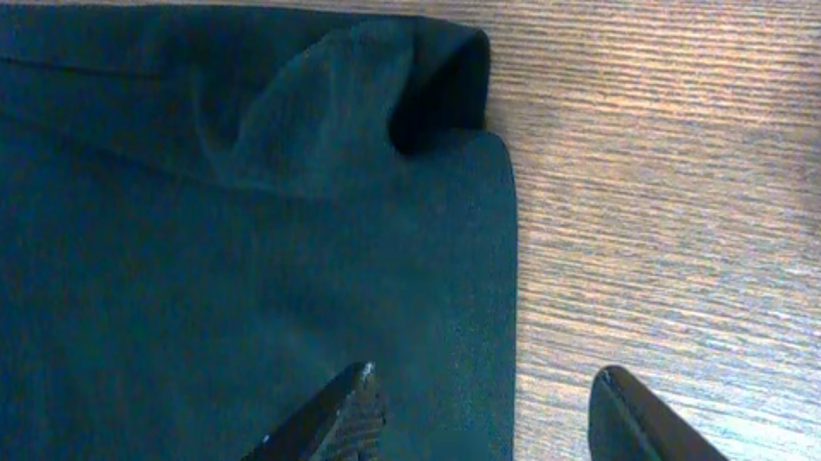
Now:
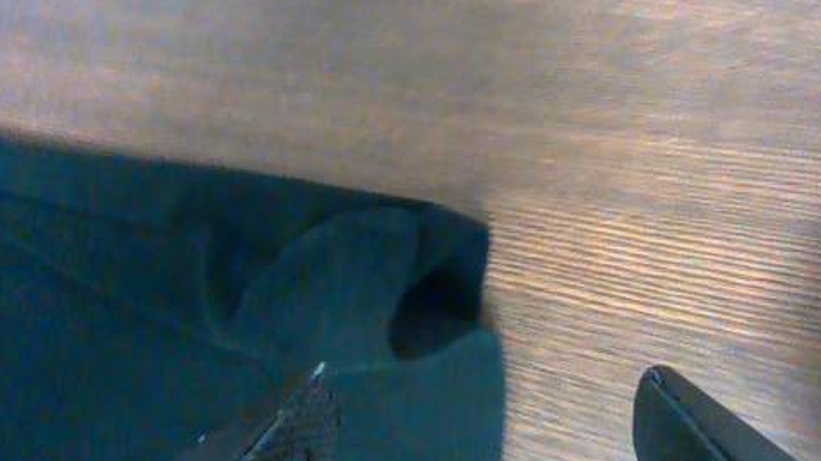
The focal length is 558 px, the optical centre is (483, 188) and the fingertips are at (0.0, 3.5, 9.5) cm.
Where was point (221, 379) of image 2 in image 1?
[232, 217]
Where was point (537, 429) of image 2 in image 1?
[551, 235]
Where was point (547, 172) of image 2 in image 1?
out of view
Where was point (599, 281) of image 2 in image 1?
[607, 82]
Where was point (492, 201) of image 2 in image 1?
[490, 10]
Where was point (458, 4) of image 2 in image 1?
out of view
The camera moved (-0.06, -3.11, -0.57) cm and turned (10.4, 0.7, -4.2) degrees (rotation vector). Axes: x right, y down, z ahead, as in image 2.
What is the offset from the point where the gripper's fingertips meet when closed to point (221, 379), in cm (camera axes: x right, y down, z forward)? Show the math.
In image 1: (232, 217)
Lens distortion: small
Without the rotation = (232, 217) rotated by (-10.4, -0.7, 4.2) degrees = (212, 301)
Shift in y = 301 − 379 = -78 px
Pixels from centre = 301 − 188 = 113 px
Depth = (focal length × move down − pixels from centre × move ahead) ÷ shift = (558 × (-3.11) − 113 × (-0.57)) ÷ (-78) = (-1735.38 − (-64.41)) ÷ (-78) = -1670.97 ÷ (-78) = 21.4 cm
Right of the camera = (x − centre x) × depth ÷ focal length = (221 − 483) × 21.4 ÷ 558 = -10.0 cm
Down from the camera = (y − centre y) × depth ÷ focal length = (379 − 188) × 21.4 ÷ 558 = 7.3 cm
From the fingertips = (right, down, depth) − fingertips = (-10.0, 7.3, 21.4) − (0.0, 3.5, 9.5) = (-10.0, 3.8, 11.9) cm
Is that point where the fingertips would close? no
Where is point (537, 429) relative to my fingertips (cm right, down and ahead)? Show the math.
In image 1: (551, 235)
Lens distortion: small
Without the rotation = (551, 235) rotated by (-10.4, -0.7, 4.2) degrees = (539, 344)
Shift in y = 344 − 429 = -85 px
Pixels from centre = 344 − 188 = 156 px
Depth = (focal length × move down − pixels from centre × move ahead) ÷ shift = (558 × (-3.11) − 156 × (-0.57)) ÷ (-85) = (-1735.38 − (-88.92)) ÷ (-85) = -1646.46 ÷ (-85) = 19.4 cm
Right of the camera = (x − centre x) × depth ÷ focal length = (537 − 483) × 19.4 ÷ 558 = 1.9 cm
Down from the camera = (y − centre y) × depth ÷ focal length = (429 − 188) × 19.4 ÷ 558 = 8.4 cm
From the fingertips = (right, down, depth) − fingertips = (1.9, 8.4, 19.4) − (0.0, 3.5, 9.5) = (1.9, 4.9, 9.9) cm
Is that point where the fingertips would close? no
